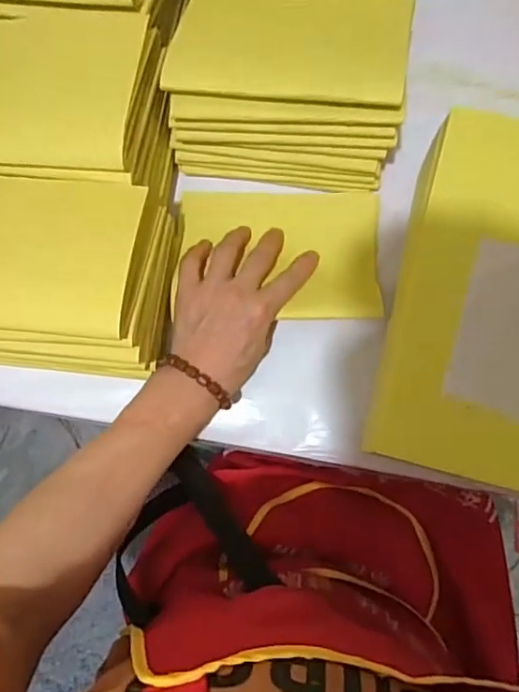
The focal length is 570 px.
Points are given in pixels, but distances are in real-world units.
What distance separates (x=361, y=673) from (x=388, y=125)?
33.0 centimetres

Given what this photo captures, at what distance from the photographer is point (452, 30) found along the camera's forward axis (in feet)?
1.59

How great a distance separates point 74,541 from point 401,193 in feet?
1.17

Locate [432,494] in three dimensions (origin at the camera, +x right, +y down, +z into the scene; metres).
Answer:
(0.162, 0.140, 0.543)

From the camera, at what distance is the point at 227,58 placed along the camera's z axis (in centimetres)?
39.3

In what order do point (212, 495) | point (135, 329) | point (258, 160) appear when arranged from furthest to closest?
point (212, 495) → point (258, 160) → point (135, 329)

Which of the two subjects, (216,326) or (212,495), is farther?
(212,495)

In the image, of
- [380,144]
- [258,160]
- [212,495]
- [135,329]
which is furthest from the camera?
[212,495]

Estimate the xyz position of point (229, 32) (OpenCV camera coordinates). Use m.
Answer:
(-0.021, -0.221, 0.396)

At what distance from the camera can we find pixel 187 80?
38.7cm

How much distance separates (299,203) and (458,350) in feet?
0.63

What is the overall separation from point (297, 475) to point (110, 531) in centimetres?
21.1

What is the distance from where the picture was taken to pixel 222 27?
39.6 cm

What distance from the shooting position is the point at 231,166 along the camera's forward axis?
1.501ft

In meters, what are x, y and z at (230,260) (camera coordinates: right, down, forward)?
(-0.022, -0.064, 0.421)

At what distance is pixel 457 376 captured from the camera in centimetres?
35.1

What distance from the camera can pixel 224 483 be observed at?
20.23 inches

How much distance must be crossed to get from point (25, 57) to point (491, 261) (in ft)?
1.16

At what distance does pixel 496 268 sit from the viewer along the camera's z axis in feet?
1.18

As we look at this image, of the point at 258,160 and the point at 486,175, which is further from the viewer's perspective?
the point at 258,160

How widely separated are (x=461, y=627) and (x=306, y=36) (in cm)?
50.6

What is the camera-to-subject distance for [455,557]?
1.747ft
